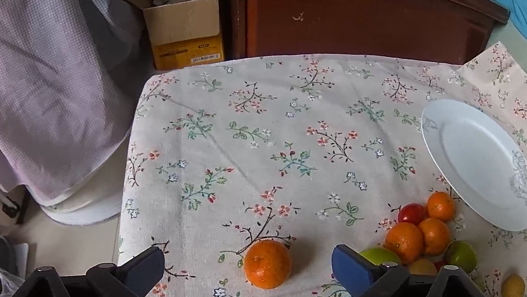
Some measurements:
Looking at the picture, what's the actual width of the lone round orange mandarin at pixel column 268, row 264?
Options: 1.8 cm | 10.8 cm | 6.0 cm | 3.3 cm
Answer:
3.3 cm
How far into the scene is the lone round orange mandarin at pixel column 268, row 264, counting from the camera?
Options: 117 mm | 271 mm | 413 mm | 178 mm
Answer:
178 mm
